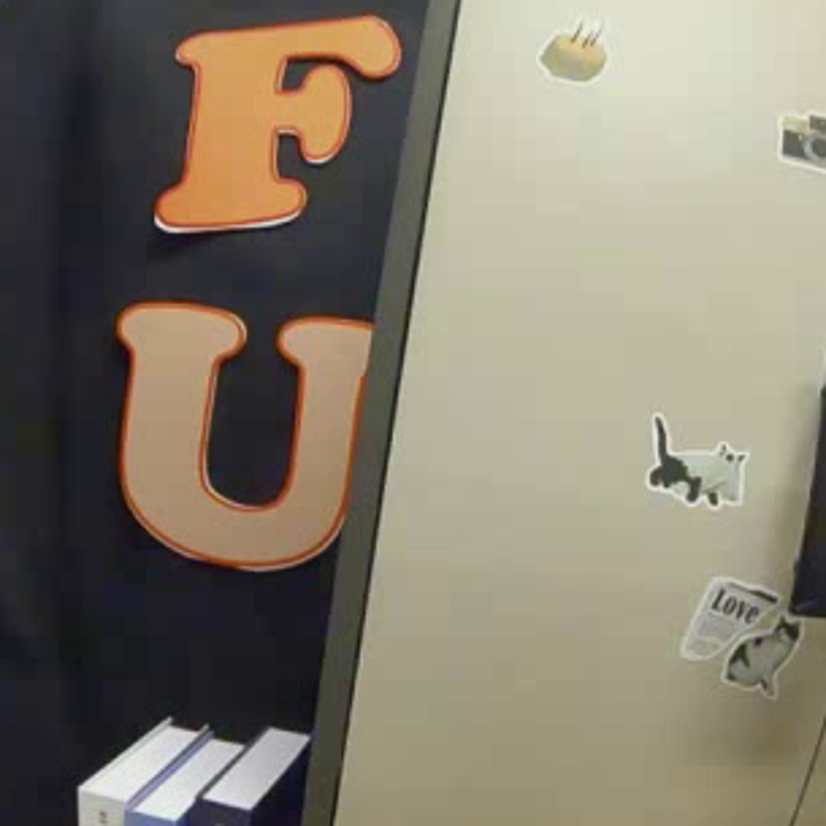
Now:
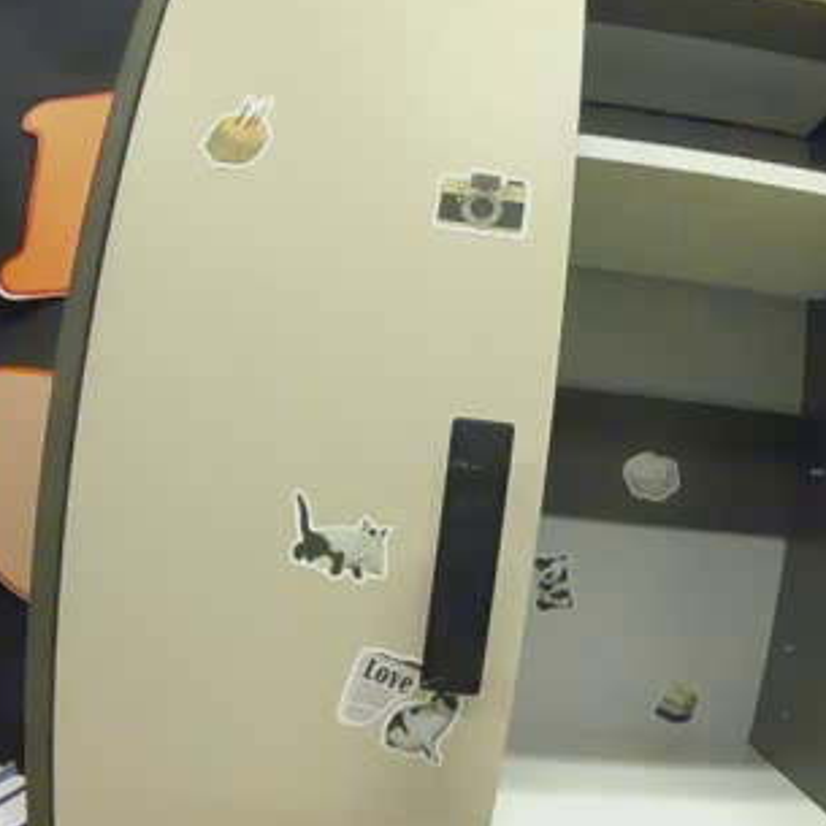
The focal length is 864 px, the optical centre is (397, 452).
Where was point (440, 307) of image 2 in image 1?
[788, 238]
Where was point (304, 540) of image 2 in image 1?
[661, 464]
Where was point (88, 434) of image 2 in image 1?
[420, 349]
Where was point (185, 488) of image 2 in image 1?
[534, 410]
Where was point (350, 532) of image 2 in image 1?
[708, 457]
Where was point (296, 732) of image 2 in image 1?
[634, 670]
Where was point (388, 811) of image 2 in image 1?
[718, 752]
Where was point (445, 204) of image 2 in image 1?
[788, 141]
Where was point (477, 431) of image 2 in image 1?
out of view
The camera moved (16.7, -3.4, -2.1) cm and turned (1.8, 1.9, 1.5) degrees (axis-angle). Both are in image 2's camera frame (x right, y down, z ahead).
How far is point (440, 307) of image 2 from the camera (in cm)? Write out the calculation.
In image 1: (788, 238)
Lens distortion: too large to triangulate
Depth by eye ≈ 44.3 cm
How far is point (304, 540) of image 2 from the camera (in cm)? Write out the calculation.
In image 1: (661, 464)
Lens distortion: too large to triangulate
Depth by eye ≈ 44.6 cm
